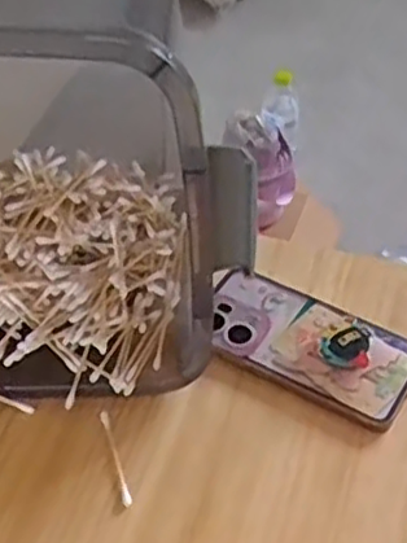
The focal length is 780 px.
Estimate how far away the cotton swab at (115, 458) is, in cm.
49.8
